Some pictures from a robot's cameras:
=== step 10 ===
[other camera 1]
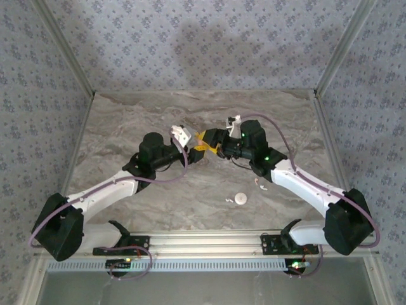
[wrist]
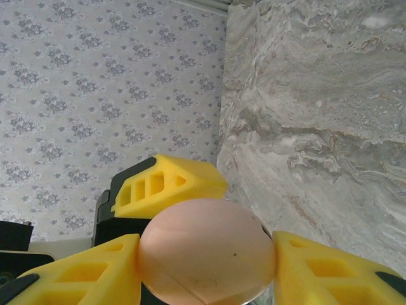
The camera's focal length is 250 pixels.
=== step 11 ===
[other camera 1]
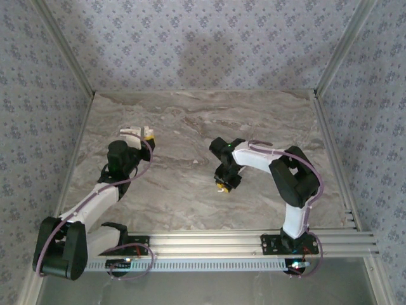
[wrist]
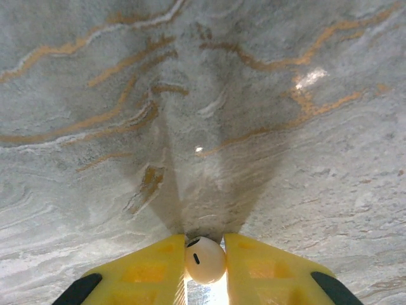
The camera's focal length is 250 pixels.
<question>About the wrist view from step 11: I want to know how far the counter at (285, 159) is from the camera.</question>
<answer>Approx. 7.0 cm</answer>
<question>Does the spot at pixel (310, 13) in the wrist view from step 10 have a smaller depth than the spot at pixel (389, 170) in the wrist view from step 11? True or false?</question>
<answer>False</answer>
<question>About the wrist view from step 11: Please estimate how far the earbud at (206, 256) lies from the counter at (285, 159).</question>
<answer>Approx. 4.4 cm</answer>
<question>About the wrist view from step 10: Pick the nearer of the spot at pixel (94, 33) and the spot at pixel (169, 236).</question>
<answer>The spot at pixel (169, 236)</answer>
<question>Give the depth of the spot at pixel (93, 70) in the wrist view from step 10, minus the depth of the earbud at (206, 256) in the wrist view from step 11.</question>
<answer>53.1 cm</answer>
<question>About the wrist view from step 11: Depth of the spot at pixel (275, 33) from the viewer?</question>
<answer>Approx. 5.0 cm</answer>
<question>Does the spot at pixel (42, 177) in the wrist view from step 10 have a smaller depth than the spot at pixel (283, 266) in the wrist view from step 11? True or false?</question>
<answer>False</answer>
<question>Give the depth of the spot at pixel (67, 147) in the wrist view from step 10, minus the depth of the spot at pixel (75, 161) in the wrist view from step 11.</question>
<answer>53.3 cm</answer>
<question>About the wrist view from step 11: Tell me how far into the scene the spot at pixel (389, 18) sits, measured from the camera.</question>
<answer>Approx. 4.8 cm</answer>
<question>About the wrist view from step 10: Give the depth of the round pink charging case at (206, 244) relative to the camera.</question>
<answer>Approx. 7.7 cm</answer>
